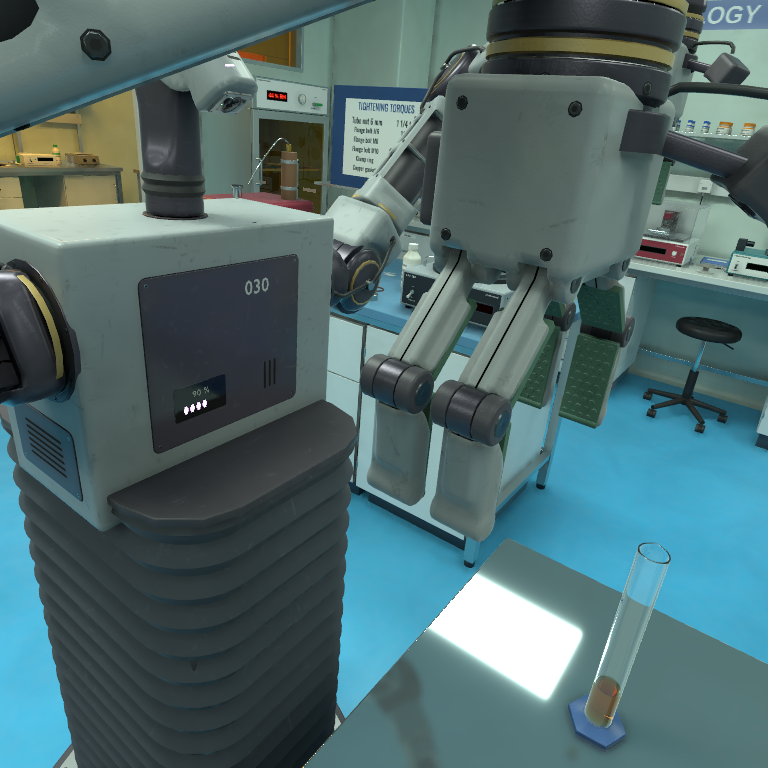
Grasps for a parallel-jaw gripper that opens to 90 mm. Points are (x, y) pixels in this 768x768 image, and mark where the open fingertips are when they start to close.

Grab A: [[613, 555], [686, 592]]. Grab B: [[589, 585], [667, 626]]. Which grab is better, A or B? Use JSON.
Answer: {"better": "A", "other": "misses"}

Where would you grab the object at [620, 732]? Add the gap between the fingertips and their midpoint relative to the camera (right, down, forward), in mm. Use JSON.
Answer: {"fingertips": [[618, 566], [673, 590]], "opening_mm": 52, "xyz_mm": [262, 194, 569]}

